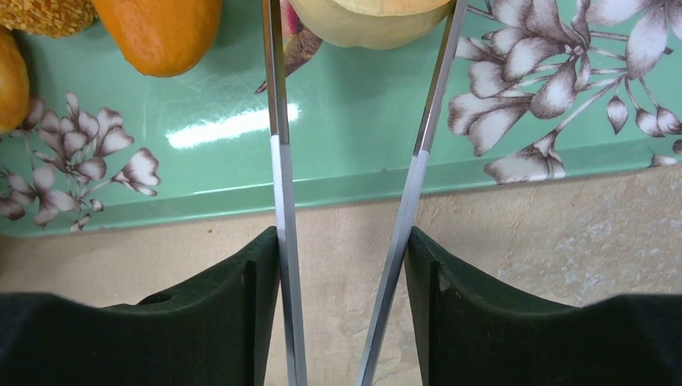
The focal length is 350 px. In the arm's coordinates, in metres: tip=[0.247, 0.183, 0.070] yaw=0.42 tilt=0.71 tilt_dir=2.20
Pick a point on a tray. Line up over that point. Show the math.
Tray: at (562, 108)
Where the gripper would land: (362, 205)
Error right in the image ≈ 0.102 m
Error up in the image ≈ 0.055 m
Image right, in the arm's axes = (cos(yaw), sin(yaw)) = (cos(0.42), sin(0.42)) = (0.913, 0.408)
Image up, in the arm's axes = (-sin(yaw), cos(yaw)) = (-0.408, 0.913)
Move = error right * image right + error up * image up = 0.102 * (0.913, 0.408) + 0.055 * (-0.408, 0.913) = (0.071, 0.092) m
Target = tip + move = (0.247, 0.183) + (0.071, 0.092) = (0.318, 0.275) m
Distance to move = sqrt(0.071^2 + 0.092^2) = 0.116 m
Lined up before moving (within 0.02 m)? 0.116 >= 0.02, so no
